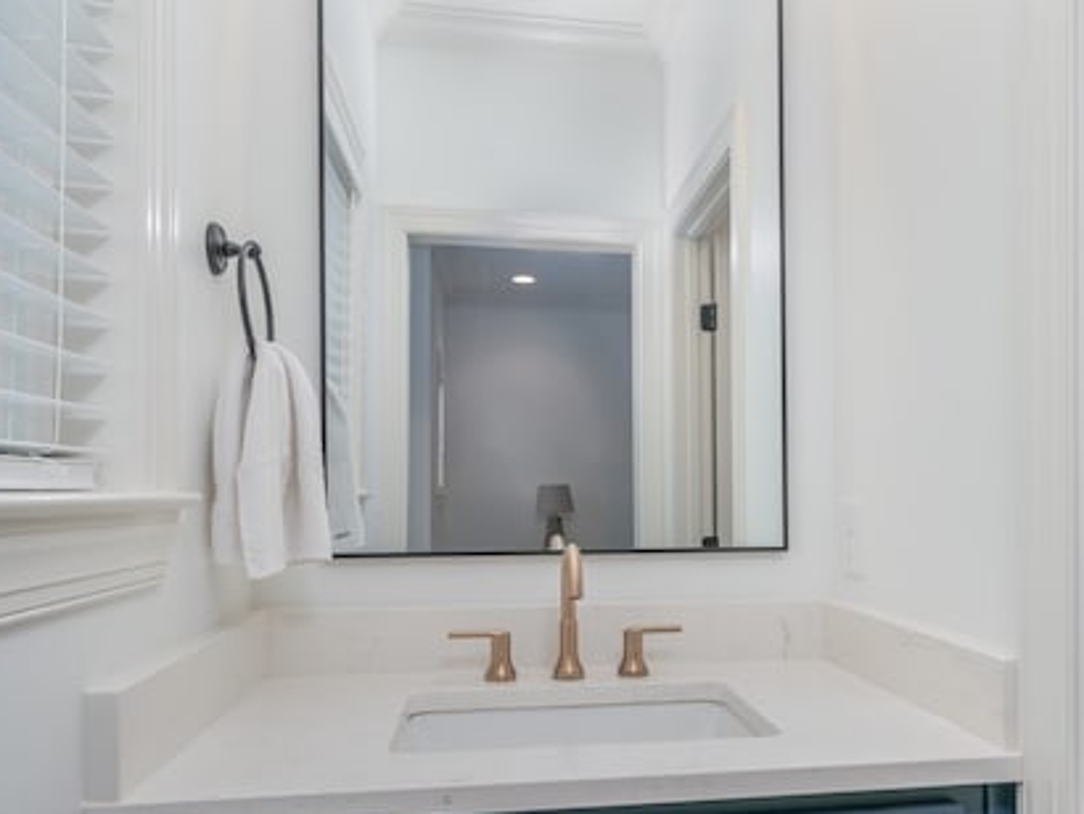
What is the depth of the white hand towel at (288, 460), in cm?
112.0
